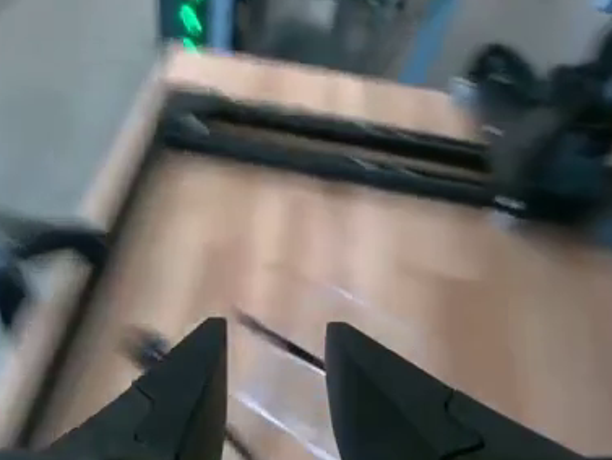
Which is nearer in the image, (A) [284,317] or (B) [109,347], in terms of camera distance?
(B) [109,347]

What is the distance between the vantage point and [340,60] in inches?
79.75

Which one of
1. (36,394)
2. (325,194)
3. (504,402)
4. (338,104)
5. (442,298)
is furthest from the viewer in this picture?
(338,104)

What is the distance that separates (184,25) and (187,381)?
70.87 inches

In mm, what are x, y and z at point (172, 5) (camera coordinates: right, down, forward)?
(-426, -711, 1661)

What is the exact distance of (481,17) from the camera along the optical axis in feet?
8.107

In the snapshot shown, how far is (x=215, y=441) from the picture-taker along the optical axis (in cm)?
8.1

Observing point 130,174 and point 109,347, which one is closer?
point 109,347

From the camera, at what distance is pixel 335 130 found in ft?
1.598

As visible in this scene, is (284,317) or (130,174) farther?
(130,174)

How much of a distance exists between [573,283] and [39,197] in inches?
54.41

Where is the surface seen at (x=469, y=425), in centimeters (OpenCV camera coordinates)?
(2.0, 2.4, 6.6)

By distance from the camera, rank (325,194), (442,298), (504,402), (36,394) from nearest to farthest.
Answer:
(36,394)
(504,402)
(442,298)
(325,194)

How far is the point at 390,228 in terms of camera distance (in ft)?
1.454

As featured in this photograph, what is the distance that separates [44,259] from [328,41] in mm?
1939

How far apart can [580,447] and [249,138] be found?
331mm

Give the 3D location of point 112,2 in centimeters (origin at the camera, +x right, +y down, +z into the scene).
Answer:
(-83.2, -97.6, 221.1)

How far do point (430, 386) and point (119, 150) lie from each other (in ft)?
1.325

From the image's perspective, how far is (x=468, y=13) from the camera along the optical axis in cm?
247.9

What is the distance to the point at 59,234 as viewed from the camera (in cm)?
32.2

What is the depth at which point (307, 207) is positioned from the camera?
44.1cm

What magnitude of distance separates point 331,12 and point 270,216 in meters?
2.051

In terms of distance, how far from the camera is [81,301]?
0.330m
